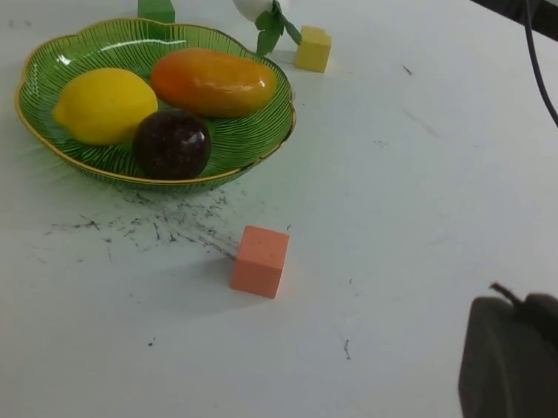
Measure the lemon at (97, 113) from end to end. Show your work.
True span ≈ 7.3 cm
Edge pixels: (75, 139), (132, 73)
Span in pixels = √((132 − 75)² + (139 − 73)²) = 87 px
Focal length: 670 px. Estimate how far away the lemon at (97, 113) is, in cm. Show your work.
Depth = focal length × true span ÷ span in pixels = 670 × 7.3 ÷ 87 = 56.2 cm
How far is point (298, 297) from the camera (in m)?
0.491
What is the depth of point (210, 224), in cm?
53.1
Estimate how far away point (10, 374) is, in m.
0.416
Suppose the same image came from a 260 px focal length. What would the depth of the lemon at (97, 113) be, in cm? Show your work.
Depth = focal length × true span ÷ span in pixels = 260 × 7.3 ÷ 87 = 21.8 cm
